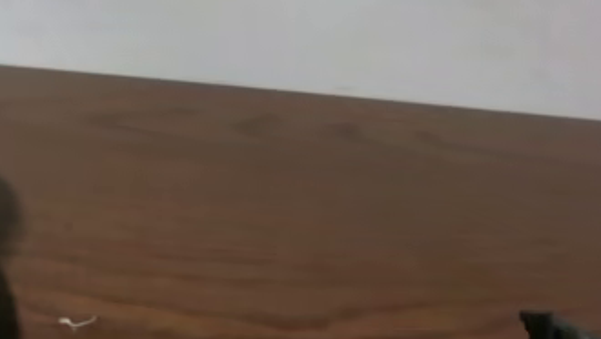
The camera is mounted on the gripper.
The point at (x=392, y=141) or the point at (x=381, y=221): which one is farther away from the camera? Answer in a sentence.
The point at (x=392, y=141) is the more distant one.
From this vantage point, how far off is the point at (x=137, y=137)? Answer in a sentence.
It's 19.4 inches away.
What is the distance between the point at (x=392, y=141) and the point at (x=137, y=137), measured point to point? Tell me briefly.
Just about 9.0 inches.
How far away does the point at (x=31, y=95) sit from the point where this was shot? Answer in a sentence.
It's roughly 21.0 inches from the lens.
